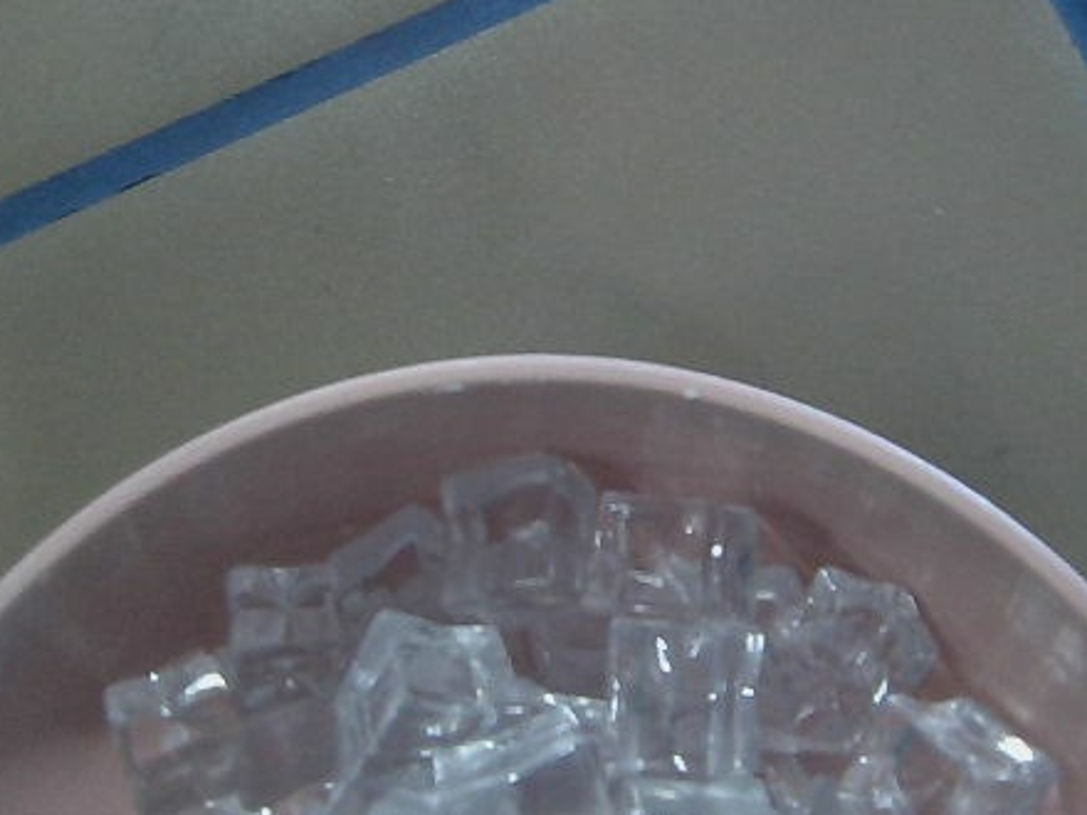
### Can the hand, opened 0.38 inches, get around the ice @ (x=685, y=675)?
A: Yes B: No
B

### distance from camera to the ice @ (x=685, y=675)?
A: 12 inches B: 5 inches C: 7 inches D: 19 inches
C

